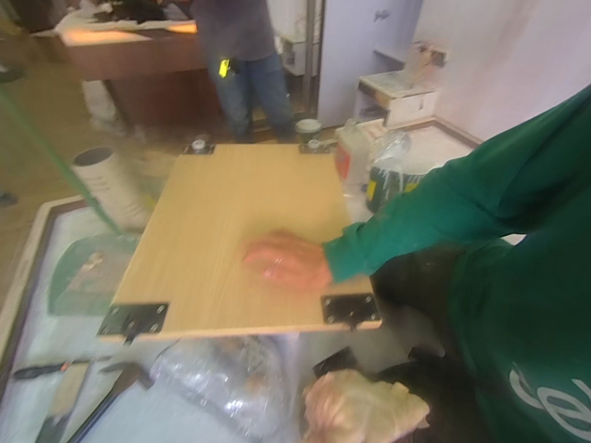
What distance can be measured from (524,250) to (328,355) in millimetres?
520

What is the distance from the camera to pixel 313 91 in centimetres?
237.8

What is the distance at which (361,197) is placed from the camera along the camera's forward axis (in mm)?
1035

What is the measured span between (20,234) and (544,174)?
2.189 m

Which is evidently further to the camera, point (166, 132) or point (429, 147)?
point (166, 132)

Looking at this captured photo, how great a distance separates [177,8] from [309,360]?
178.4 cm

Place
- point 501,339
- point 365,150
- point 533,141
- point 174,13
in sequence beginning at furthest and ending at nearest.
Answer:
point 174,13, point 365,150, point 501,339, point 533,141

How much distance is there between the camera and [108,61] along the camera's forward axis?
1.308 metres

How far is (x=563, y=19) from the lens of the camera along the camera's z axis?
3.176ft

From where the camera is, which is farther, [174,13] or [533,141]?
[174,13]

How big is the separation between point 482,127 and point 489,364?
139.1 centimetres

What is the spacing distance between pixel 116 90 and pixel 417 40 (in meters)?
2.225

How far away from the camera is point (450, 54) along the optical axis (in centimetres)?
131.4

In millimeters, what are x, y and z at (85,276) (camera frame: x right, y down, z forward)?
(-665, 175, 788)

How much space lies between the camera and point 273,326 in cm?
35.5

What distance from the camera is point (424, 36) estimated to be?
1.358 metres

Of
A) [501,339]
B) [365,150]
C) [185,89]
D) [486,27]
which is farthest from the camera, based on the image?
[185,89]

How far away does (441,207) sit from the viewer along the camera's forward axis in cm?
34.9

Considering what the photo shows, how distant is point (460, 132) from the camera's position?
1416 mm

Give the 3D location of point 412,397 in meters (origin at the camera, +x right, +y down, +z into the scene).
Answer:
(0.167, 0.251, 0.356)

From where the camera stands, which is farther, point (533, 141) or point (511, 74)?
point (511, 74)

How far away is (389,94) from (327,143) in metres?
0.449

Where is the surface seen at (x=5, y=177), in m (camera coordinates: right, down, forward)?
(-1.777, -0.272, 1.526)
